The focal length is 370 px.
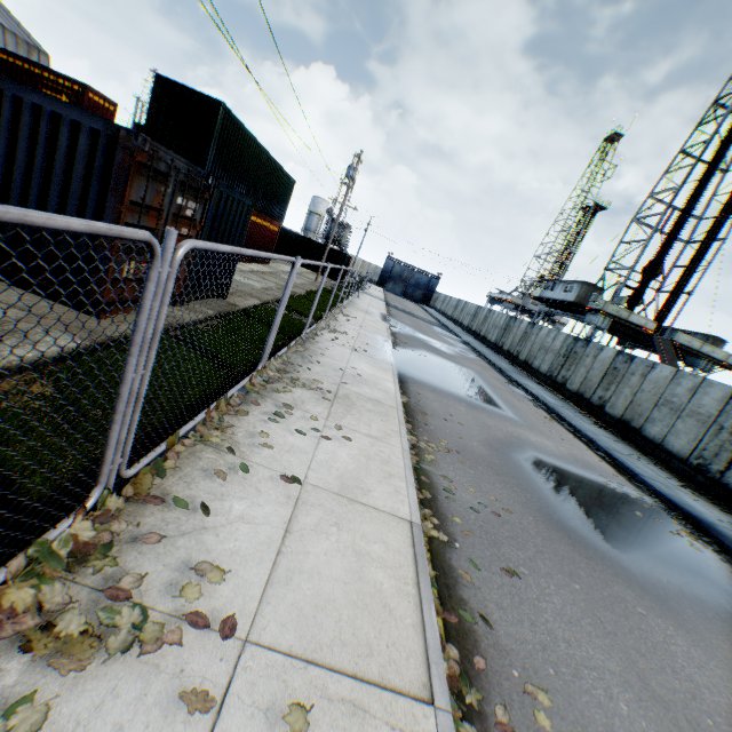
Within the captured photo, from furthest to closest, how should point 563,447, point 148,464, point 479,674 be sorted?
point 563,447, point 148,464, point 479,674

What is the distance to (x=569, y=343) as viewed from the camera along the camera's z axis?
72.3 ft

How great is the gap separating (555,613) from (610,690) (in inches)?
29.2

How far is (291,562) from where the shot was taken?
309 centimetres

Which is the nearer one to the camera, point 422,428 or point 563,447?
point 422,428

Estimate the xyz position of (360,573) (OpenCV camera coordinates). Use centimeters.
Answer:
(-5, 185, 327)

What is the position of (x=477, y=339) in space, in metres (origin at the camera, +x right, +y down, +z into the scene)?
(11.70, -2.82, 38.41)

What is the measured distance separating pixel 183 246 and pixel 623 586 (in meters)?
6.79

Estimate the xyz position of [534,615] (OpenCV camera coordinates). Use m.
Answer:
(1.80, 2.67, 3.91)

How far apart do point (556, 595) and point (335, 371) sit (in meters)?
5.84

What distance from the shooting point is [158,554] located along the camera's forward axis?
2701 millimetres

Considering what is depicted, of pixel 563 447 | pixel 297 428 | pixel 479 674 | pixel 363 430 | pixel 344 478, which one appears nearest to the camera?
pixel 479 674

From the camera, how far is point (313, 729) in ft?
6.84

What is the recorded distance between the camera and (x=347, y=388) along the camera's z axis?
783 centimetres

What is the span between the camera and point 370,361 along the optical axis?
10.8m

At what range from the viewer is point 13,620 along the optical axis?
1957 mm

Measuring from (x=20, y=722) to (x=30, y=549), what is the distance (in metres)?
0.86

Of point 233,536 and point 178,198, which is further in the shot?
point 178,198

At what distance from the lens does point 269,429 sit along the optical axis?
4980 mm

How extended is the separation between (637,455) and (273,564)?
14.9 metres

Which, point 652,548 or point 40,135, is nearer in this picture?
point 40,135

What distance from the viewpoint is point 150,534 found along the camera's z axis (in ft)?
8.99

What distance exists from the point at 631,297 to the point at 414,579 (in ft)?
121
